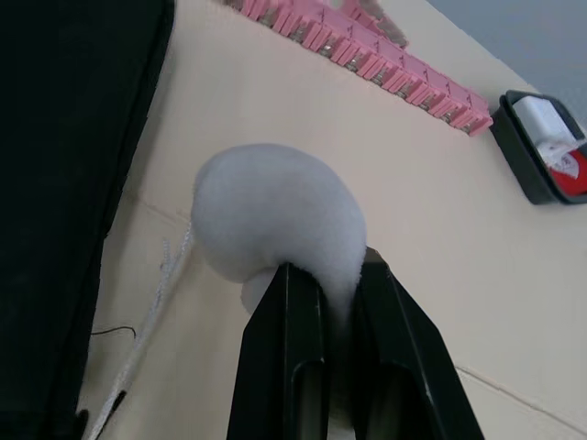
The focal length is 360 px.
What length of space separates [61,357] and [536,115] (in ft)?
1.27

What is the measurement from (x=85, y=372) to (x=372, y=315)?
106mm

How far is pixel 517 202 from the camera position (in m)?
0.32

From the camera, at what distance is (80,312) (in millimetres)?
119

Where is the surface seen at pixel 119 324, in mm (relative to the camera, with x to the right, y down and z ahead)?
(-62, 38, 129)

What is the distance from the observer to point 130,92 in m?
0.16

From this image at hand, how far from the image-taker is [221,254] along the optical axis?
0.09m

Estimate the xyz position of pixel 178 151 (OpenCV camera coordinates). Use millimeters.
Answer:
(-55, -32, 172)

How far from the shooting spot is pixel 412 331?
0.06 metres

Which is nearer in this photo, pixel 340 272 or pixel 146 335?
pixel 340 272

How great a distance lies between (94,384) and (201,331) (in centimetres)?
3.9

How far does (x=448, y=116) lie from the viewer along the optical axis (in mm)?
316

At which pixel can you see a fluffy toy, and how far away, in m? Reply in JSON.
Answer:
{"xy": [274, 215], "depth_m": 0.077}

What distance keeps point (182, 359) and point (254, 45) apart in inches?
7.83

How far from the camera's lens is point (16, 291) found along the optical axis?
110 millimetres

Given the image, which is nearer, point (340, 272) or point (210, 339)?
point (340, 272)

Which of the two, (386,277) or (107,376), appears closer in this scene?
(386,277)

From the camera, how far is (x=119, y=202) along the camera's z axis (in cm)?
14.9
